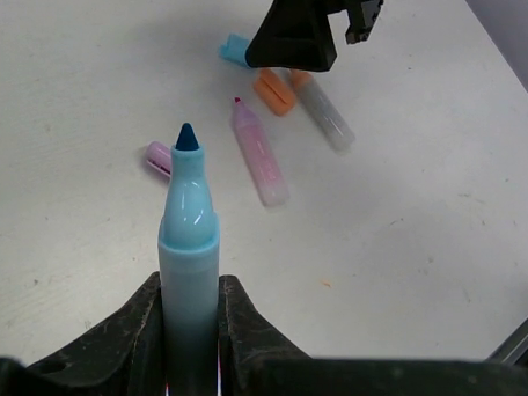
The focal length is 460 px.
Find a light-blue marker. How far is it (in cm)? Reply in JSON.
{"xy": [189, 228], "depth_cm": 9.9}
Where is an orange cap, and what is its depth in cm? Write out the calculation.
Location: (271, 89)
Endpoints: (258, 77), (290, 109)
Apparent size = √((290 - 258)² + (109 - 77)²) = 45 px
Physical size ≈ 4.1 cm
Distance from the camera = focal length · physical size / apparent size = 460 · 4.1 / 45 = 41.9 cm
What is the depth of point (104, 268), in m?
0.324
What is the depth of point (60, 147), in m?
0.340
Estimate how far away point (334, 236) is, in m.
0.409
